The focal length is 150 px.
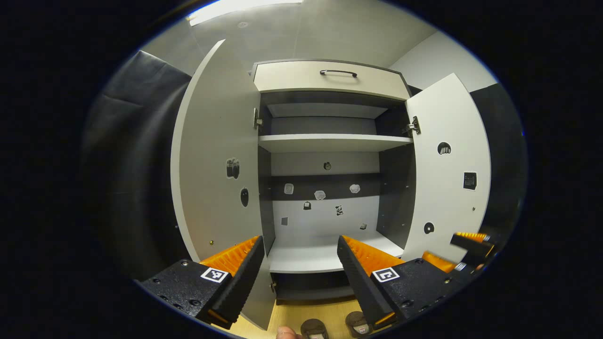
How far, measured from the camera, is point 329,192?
2.152 ft

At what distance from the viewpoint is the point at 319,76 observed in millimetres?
407

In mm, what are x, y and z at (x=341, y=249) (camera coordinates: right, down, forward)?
(38, 86, 127)

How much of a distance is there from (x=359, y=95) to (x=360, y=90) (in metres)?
0.027

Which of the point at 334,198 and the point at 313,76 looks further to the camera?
the point at 334,198

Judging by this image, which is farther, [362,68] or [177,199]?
[362,68]

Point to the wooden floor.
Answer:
[292, 313]

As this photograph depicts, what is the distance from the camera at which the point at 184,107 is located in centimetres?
11.8

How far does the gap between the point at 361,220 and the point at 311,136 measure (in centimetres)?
51.3

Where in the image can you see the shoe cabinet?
[330, 77]

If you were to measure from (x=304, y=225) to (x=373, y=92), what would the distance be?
2.239ft

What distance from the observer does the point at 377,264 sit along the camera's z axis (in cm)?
8.2

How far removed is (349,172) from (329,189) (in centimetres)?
12.8

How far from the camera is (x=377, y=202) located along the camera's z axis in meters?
0.641

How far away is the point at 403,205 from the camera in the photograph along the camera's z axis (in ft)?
1.460

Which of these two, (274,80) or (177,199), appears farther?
(274,80)

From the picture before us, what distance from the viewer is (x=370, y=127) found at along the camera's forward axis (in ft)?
2.135

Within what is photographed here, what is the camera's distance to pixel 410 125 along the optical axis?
0.369 metres

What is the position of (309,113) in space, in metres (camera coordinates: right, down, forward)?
(0.031, -0.297, 0.617)
